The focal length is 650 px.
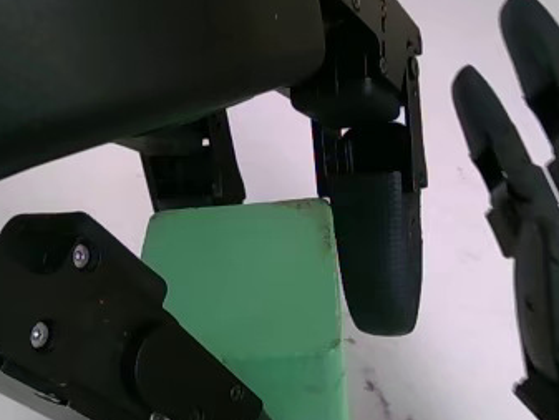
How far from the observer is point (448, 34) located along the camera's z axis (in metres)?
0.64

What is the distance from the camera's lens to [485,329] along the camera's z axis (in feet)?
1.37

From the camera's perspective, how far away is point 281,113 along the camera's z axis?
0.48 metres

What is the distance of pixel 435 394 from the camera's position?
37.7 centimetres

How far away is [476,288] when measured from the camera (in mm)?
438

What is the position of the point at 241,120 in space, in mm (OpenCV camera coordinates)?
(-27, -64, 464)

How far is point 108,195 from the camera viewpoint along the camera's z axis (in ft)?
1.29

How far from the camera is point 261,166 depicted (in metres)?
0.44

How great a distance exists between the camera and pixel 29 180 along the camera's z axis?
0.39 metres

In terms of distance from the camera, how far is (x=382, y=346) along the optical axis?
1.276ft
